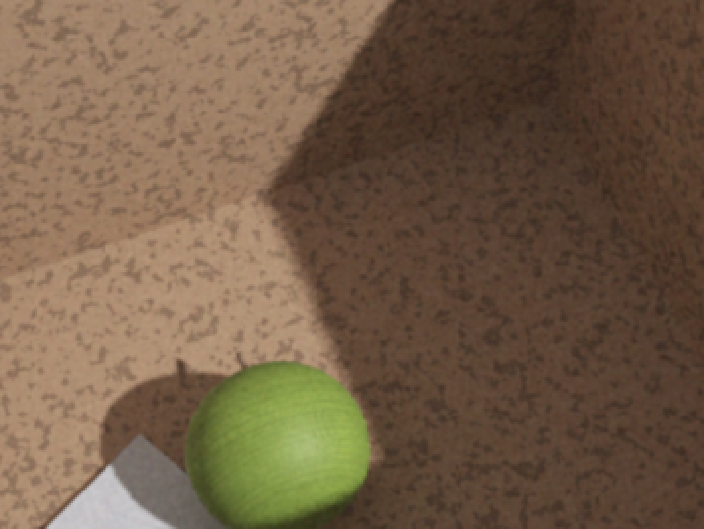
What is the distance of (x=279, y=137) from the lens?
0.493m

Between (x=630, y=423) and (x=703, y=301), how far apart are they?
0.161 feet

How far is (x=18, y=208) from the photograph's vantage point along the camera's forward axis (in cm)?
46.8

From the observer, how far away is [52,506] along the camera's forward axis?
0.457m

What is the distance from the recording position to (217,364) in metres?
0.484

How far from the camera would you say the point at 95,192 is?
47.8cm

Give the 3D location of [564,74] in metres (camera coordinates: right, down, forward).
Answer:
(0.081, -0.073, 0.523)

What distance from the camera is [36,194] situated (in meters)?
0.466

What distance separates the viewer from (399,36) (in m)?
0.470

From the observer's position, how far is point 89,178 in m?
0.470

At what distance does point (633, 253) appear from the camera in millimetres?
508

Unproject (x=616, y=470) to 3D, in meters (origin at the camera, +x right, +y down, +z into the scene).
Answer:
(0.091, 0.071, 0.465)

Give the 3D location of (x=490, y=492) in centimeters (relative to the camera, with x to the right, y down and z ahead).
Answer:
(4.7, 7.8, 46.1)
